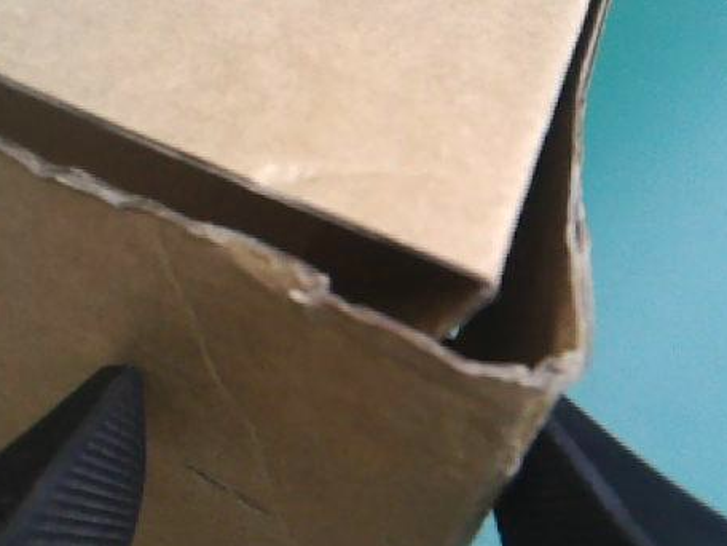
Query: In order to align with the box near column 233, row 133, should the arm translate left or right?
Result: left
